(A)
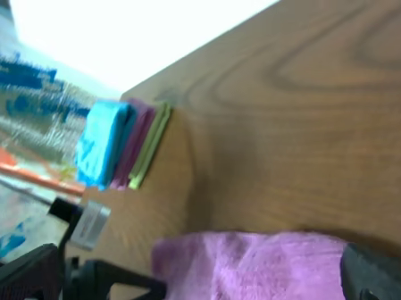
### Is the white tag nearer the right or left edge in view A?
Left.

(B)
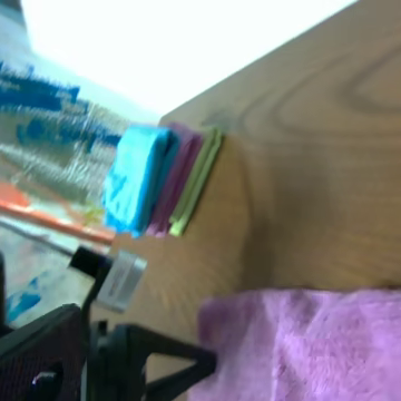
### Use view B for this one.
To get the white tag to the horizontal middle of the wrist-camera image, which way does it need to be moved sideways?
Right.

